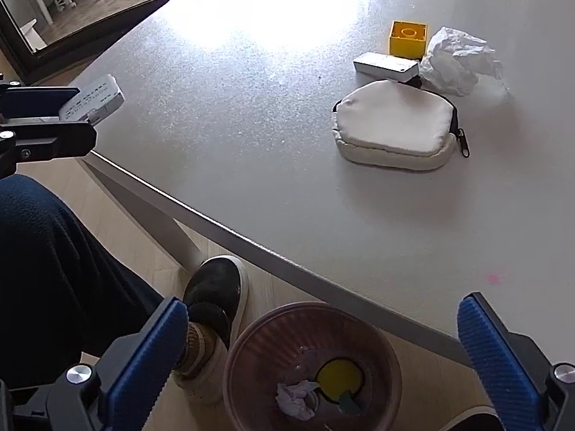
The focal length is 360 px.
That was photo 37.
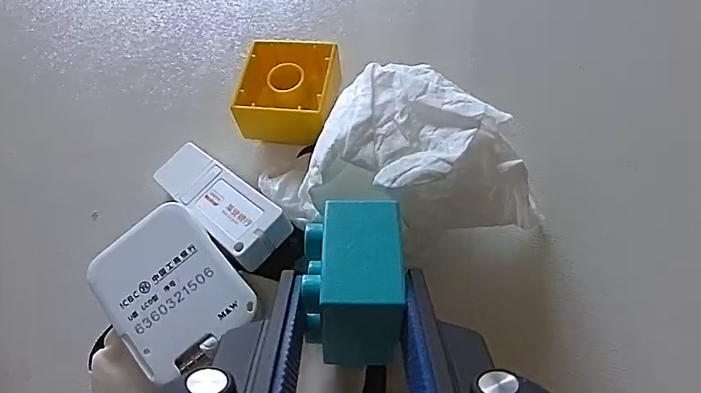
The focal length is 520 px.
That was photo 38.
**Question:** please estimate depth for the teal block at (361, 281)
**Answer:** The camera is 4.4 in from the teal block at (361, 281).

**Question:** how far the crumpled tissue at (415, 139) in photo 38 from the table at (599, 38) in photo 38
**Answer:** My estimate is 4.6 in.

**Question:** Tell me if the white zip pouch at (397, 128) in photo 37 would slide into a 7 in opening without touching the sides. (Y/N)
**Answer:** Y.

